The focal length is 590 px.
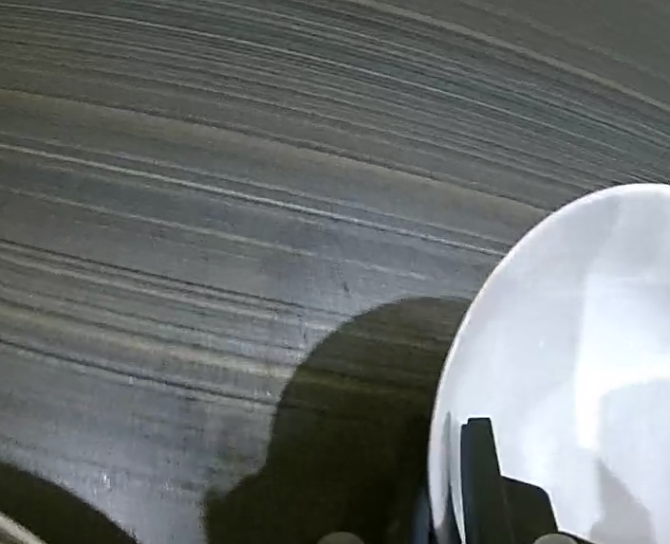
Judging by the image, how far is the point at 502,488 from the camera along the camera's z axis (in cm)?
8.5

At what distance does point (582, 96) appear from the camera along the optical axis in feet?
0.744

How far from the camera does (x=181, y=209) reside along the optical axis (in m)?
0.188

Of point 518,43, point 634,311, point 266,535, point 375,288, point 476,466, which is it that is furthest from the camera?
point 518,43

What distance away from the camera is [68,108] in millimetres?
190

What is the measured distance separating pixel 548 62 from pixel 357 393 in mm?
160

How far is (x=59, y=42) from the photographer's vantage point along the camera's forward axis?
0.195 m

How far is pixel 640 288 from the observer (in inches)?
4.84

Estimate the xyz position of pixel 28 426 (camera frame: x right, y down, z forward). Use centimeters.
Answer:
(-9.9, 4.7, 16.4)

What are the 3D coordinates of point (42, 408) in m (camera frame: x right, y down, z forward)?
(-0.094, 0.042, 0.166)

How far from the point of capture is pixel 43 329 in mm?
172

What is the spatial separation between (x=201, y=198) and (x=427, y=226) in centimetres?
7.7

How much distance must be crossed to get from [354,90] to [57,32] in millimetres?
120

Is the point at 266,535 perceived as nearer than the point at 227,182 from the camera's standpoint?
Yes

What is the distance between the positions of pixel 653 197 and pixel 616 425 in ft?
0.201

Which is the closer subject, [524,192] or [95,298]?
[95,298]

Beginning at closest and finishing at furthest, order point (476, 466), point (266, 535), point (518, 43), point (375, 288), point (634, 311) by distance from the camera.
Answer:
1. point (476, 466)
2. point (634, 311)
3. point (266, 535)
4. point (375, 288)
5. point (518, 43)

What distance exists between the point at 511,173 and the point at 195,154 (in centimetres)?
11.5

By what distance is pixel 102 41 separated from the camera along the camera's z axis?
19.8 cm

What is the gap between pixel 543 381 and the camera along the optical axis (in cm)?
12.9

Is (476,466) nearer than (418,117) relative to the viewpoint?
Yes

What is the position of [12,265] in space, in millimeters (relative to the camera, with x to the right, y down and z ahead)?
(-108, -2, 174)

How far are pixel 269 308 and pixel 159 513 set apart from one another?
74mm
